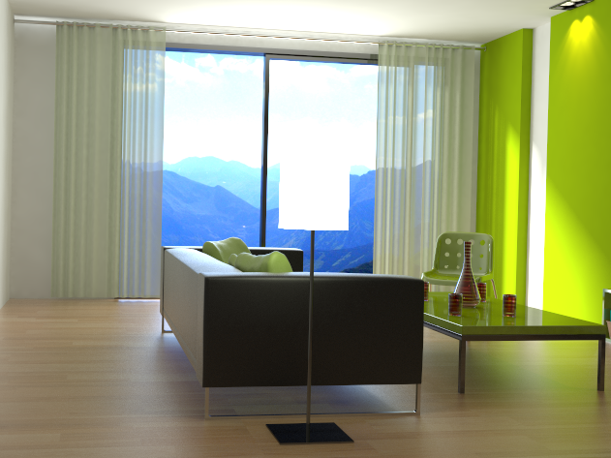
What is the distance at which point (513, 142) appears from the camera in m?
8.24

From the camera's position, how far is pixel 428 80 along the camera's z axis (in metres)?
8.72

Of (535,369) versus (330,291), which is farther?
(535,369)

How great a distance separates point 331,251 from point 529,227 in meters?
6.87

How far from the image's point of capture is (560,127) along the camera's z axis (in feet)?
24.4

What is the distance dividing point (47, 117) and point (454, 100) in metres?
4.03

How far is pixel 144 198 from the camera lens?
8.06 metres

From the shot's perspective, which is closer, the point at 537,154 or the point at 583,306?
the point at 583,306

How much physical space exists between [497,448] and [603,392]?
1399mm

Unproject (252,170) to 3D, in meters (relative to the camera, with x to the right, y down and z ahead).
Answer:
(-0.92, -1.00, 14.70)

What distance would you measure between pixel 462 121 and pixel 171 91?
22.4 feet

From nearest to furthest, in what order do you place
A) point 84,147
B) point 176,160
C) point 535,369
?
1. point 535,369
2. point 84,147
3. point 176,160

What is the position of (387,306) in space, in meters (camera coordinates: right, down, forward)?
(0.37, 0.35, 3.89)

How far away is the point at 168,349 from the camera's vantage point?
5.48 metres

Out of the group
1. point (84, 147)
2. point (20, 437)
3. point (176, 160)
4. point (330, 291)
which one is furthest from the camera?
point (176, 160)

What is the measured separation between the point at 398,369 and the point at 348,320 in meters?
0.33

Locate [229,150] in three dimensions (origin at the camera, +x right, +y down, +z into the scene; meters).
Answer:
(-1.29, -1.34, 14.61)

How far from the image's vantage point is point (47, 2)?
23.8 ft

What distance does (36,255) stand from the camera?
7962 millimetres

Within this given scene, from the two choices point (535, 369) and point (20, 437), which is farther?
point (535, 369)

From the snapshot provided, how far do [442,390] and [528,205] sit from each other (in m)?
4.05

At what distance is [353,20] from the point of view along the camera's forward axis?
7855 mm

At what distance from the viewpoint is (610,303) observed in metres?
6.48
